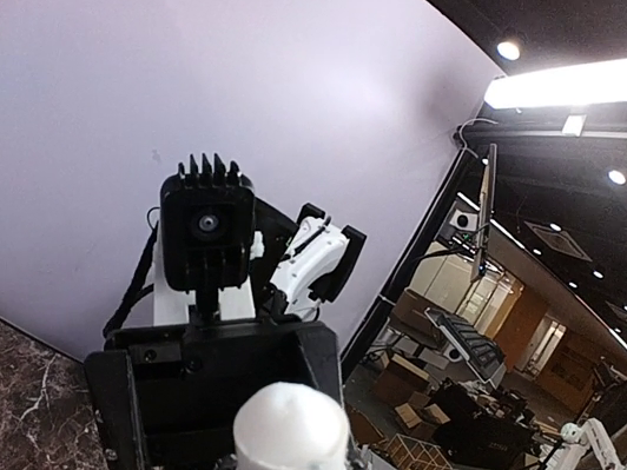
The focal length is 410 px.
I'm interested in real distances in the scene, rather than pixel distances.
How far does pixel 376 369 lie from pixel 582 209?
9.517ft

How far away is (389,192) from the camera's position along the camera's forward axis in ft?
2.519

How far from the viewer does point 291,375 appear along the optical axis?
18.7 centimetres

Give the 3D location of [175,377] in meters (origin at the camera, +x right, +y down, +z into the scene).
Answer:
(-0.064, 0.066, 0.173)

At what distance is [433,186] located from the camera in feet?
2.586

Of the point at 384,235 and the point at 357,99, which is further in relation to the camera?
the point at 384,235

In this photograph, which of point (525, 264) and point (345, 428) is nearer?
point (345, 428)

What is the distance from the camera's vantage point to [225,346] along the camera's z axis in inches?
6.85

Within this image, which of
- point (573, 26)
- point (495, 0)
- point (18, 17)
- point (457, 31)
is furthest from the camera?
point (495, 0)

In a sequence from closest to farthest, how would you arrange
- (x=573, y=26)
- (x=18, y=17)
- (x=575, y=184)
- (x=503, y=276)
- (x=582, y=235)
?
(x=18, y=17) → (x=573, y=26) → (x=575, y=184) → (x=582, y=235) → (x=503, y=276)

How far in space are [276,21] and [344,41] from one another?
0.131m

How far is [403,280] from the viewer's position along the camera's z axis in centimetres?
79.0

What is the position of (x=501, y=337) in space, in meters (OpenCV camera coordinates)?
(2.601, 1.367, 5.041)

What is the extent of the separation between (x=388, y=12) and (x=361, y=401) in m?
3.183

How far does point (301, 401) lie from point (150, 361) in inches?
5.08

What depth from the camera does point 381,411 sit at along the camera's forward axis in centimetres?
327.1

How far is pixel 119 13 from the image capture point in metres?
0.590

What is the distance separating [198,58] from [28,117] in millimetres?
330

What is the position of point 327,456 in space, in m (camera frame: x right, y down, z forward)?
(0.003, 0.037, 0.062)

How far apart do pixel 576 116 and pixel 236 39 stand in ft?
1.832

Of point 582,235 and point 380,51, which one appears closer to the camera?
point 380,51

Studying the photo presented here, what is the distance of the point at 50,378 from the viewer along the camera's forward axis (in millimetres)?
525

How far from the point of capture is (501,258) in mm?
5313
